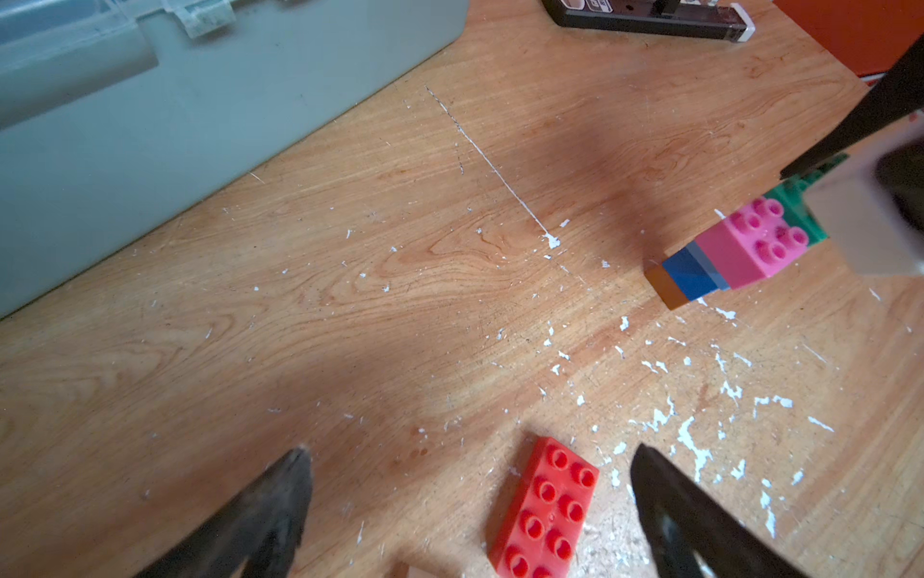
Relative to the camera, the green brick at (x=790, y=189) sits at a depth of 176 mm.
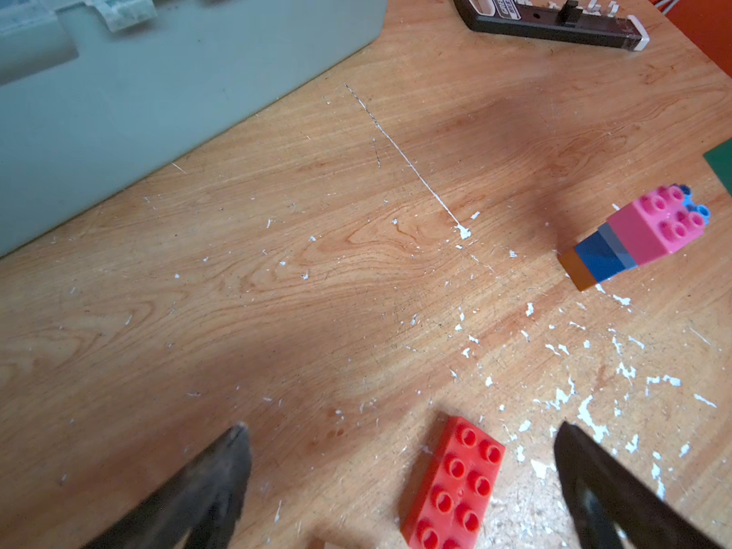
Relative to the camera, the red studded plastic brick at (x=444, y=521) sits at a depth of 161 mm.
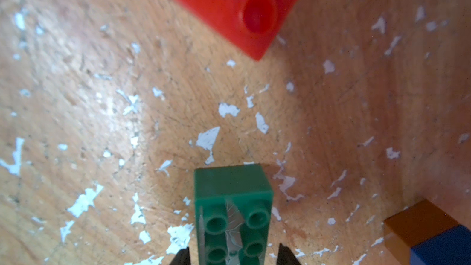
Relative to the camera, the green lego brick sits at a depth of 81 mm.
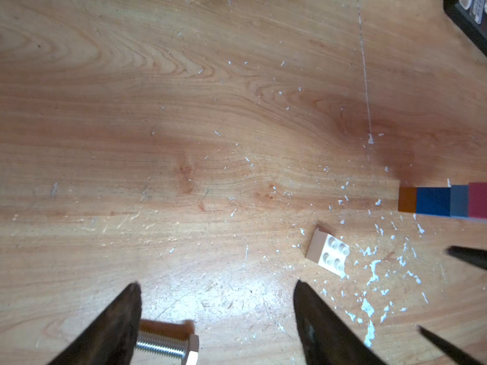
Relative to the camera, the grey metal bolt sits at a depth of 168 mm.
